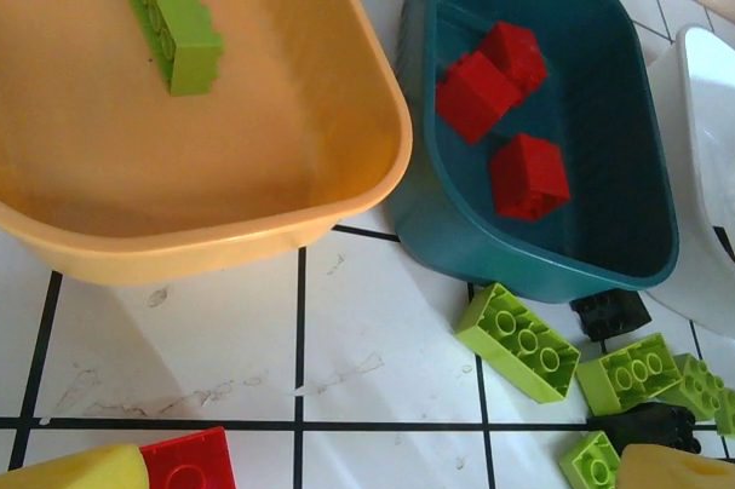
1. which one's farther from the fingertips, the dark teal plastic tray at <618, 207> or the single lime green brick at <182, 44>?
dark teal plastic tray
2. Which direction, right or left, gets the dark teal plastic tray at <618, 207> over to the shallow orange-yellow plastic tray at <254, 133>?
left
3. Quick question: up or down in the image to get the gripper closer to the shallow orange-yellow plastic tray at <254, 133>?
up
